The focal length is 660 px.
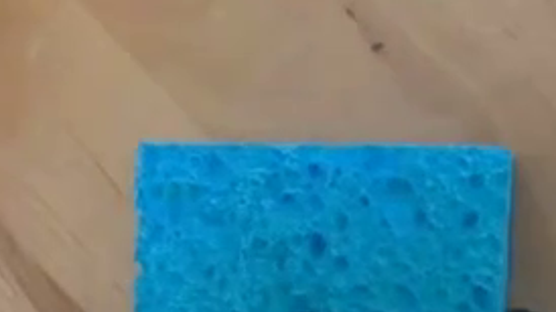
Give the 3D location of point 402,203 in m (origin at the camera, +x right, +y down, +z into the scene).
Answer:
(0.019, 0.007, 0.100)

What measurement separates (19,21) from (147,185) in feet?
0.179

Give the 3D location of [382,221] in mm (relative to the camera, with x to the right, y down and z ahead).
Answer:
(16, 10, 101)

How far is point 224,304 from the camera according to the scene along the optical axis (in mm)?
108

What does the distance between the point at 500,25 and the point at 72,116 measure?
8.5cm

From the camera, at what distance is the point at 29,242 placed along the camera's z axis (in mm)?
141

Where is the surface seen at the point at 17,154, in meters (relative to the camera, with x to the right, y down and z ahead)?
(-0.054, 0.000, 0.144)

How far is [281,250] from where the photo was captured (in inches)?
4.15

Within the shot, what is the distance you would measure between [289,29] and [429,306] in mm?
56

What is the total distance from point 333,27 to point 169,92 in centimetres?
3.4

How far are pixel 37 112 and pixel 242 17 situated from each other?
0.160 ft

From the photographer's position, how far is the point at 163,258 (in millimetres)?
112

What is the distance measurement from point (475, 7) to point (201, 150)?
51mm

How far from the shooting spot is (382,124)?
0.375ft

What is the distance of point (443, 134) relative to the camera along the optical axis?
0.361 feet

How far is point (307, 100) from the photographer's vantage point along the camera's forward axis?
4.73 inches

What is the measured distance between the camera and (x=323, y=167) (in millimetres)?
104

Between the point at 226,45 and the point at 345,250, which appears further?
the point at 226,45

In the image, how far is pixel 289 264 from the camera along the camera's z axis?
0.344 ft

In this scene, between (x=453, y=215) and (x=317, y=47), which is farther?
(x=317, y=47)

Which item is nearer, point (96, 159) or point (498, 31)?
point (498, 31)
